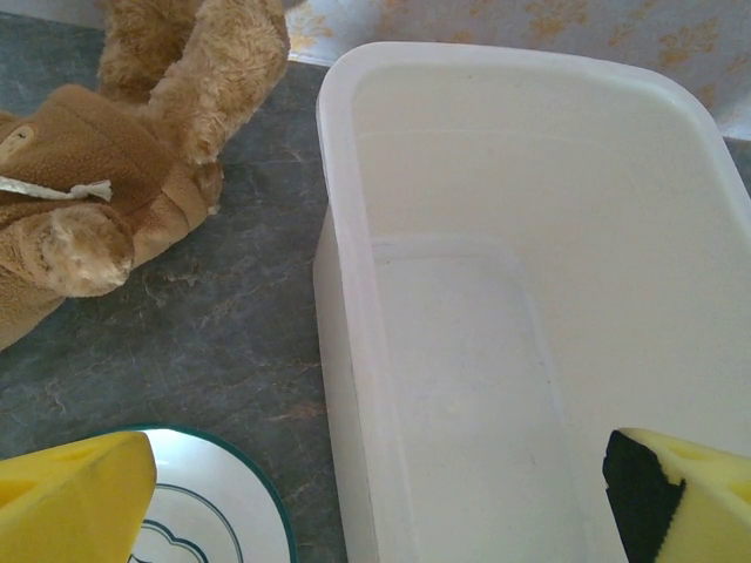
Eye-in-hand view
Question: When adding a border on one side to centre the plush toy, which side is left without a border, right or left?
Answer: right

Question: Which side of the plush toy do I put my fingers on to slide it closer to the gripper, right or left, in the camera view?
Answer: left

